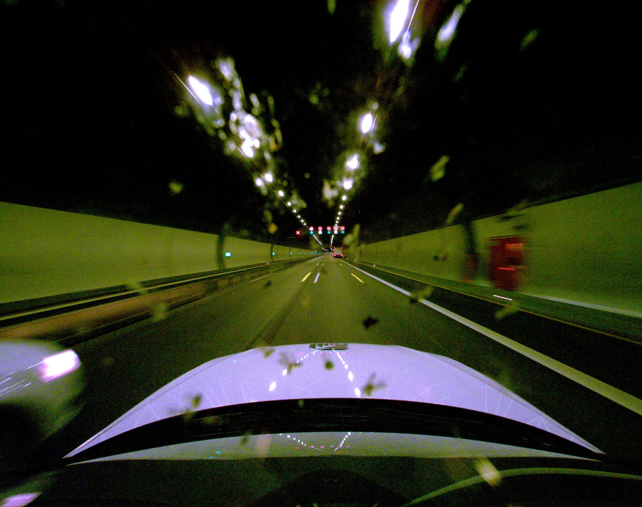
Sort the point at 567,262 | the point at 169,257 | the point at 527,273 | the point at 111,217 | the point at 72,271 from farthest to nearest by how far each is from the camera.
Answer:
the point at 169,257 → the point at 111,217 → the point at 72,271 → the point at 527,273 → the point at 567,262

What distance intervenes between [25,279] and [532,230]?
16.8 meters

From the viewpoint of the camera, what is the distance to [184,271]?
633 inches

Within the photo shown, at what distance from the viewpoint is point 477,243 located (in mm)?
11342

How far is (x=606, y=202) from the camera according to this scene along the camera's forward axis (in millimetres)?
6003

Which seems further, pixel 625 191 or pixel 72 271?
pixel 72 271

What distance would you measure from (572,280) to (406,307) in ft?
15.7

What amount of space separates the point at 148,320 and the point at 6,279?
5870 mm

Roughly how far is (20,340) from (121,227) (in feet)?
32.0

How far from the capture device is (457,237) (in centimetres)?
1301

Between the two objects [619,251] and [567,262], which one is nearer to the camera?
[619,251]

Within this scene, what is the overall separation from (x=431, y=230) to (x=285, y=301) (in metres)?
12.0

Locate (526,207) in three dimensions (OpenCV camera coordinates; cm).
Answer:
(693, -154, 829)

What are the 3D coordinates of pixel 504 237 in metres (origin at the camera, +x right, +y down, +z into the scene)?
(7.13, -0.58, 9.54)

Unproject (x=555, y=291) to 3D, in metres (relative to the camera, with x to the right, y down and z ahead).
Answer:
(6.93, 1.16, 7.22)

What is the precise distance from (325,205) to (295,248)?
1479 inches

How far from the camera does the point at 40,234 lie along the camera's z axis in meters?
8.14

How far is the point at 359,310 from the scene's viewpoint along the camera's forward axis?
6.43 meters

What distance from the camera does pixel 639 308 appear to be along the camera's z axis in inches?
207

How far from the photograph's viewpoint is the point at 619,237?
19.2 ft

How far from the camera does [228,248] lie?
2369cm

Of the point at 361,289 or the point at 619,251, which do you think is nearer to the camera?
the point at 619,251

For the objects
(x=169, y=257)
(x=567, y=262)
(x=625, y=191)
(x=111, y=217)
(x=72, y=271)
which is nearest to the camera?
(x=625, y=191)
